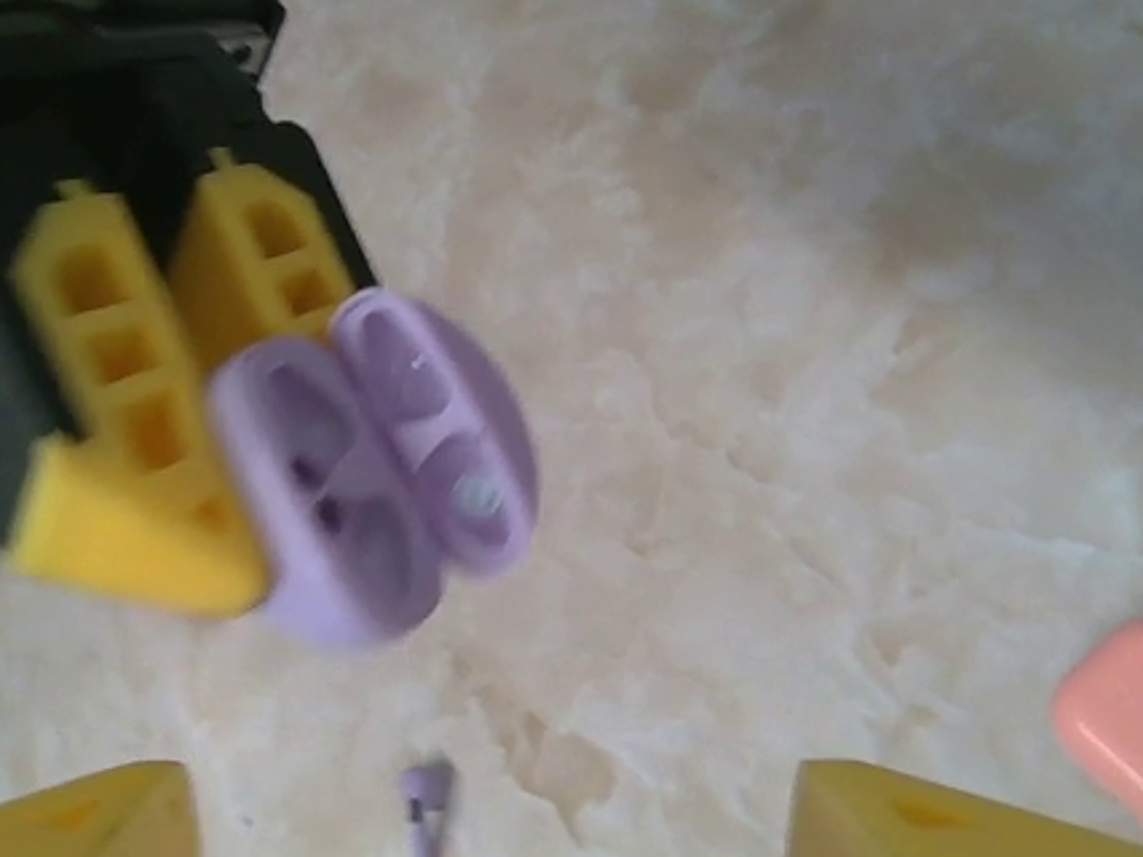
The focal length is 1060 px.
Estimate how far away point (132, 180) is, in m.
0.177
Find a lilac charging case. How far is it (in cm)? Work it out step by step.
Location: (376, 445)
Endpoints: (305, 338), (437, 601)
Size in the image = sqrt((437 - 305)^2 + (601 - 338)^2) = 294 px
Physical size ≈ 4.4 cm
Distance from the camera = focal length * physical size / size in the image = 1060 * 4.4 / 294 = 15.9 cm
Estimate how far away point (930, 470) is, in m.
0.323
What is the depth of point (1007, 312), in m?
0.331
